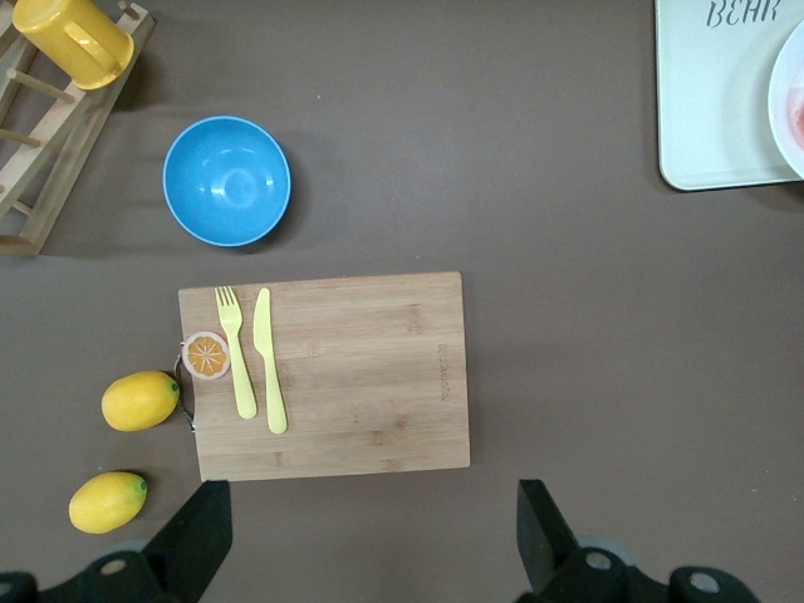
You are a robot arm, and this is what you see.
For the shortest reach from an image edge to the orange-slice disc, should the arm enter from the right or left edge?
(A) right (B) left

(B) left

If the image centre were the origin and the x-axis pointed left, would the orange-slice disc's x value be negative or positive?
(A) negative (B) positive

(B) positive

